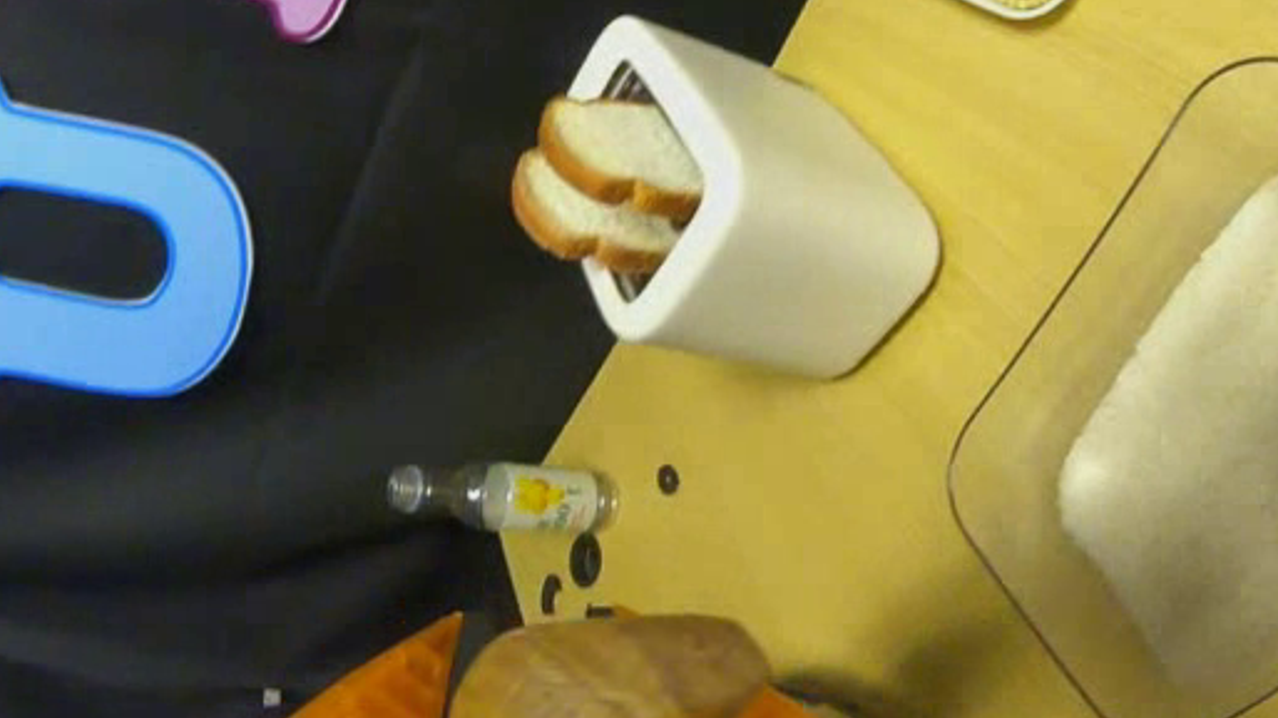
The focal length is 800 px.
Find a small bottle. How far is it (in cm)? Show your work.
Pixel: (508, 498)
Opposite edges: (389, 493), (615, 500)
Size in pixels = √((615 - 389)² + (500 - 493)²) = 226 px
True size ≈ 18.6 cm
Distance from the camera = focal length × true size / size in pixels = 800 × 18.6 / 226 = 65.8 cm
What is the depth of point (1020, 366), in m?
0.337
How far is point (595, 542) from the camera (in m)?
0.664
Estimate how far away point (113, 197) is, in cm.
57.7
